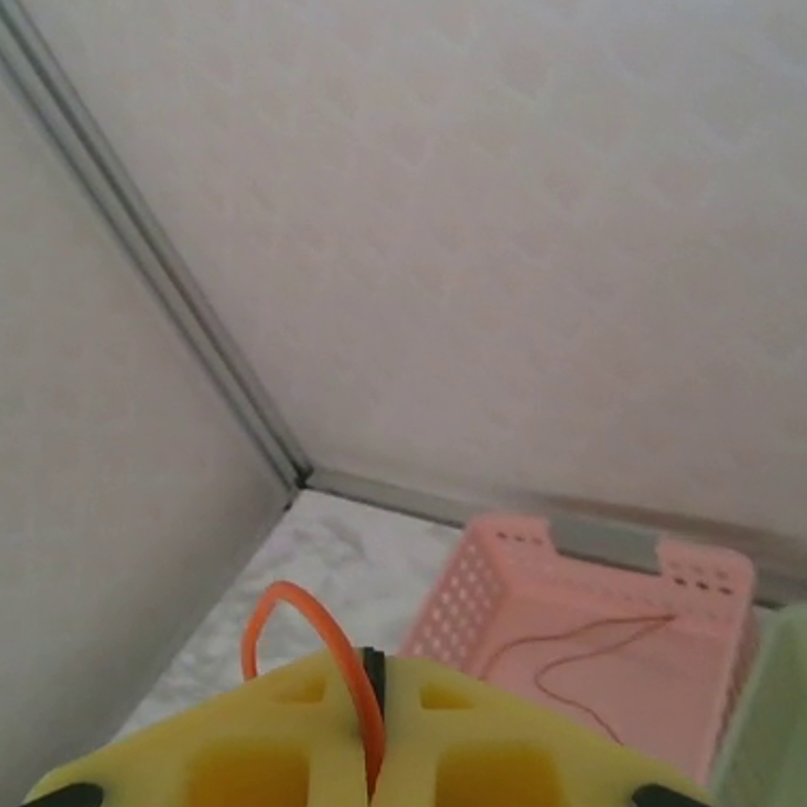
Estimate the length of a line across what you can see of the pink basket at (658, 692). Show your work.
Actual span ≈ 21.6 cm
Opposite edges: (453, 554), (744, 677)
Apparent span = √((744 − 453)² + (677 − 554)²) = 316 px
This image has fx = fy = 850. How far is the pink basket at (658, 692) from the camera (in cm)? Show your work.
Depth = focal length × actual span / apparent span = 850 × 21.6 / 316 = 58.1 cm
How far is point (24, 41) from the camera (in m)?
0.66
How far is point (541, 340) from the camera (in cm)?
56.8
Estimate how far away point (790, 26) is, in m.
0.34
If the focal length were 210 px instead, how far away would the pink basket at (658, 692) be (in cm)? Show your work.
Depth = focal length × actual span / apparent span = 210 × 21.6 / 316 = 14.4 cm
